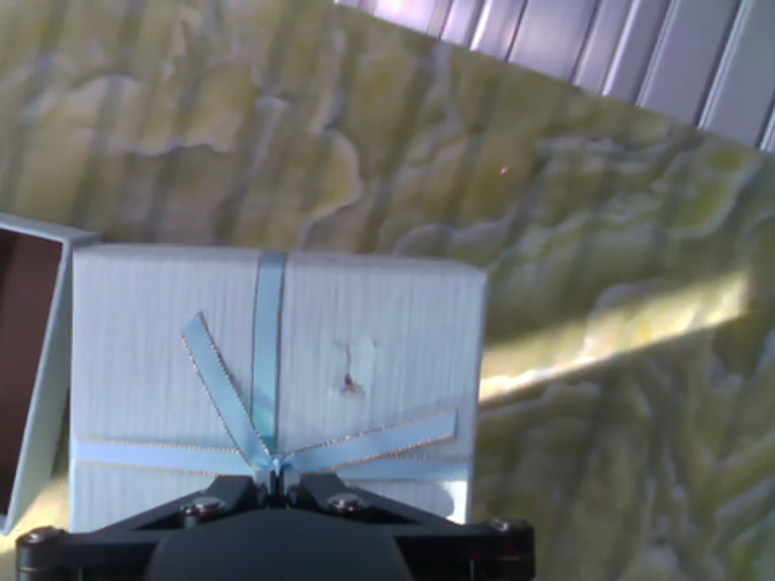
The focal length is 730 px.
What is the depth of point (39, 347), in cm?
39.3
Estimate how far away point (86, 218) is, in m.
0.387
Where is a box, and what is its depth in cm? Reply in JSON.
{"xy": [370, 349], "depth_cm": 17.6}
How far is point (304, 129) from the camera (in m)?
0.387
